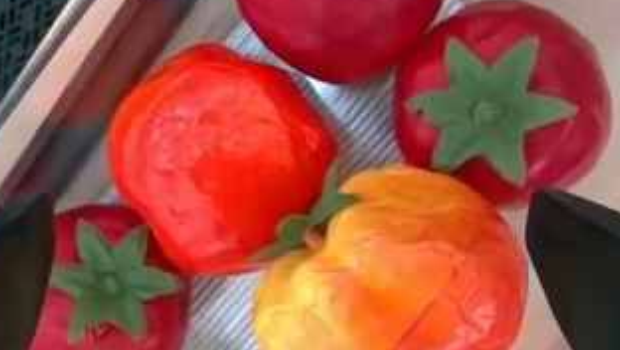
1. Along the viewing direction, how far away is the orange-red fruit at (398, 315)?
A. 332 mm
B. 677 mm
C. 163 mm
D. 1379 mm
C
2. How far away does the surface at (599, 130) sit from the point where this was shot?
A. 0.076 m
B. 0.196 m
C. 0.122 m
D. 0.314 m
B
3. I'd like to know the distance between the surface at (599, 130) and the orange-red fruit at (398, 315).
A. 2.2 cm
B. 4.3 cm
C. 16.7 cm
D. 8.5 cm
D
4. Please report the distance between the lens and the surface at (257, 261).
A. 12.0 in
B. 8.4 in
B
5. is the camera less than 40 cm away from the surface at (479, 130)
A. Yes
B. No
A
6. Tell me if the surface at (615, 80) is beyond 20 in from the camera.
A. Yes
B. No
B
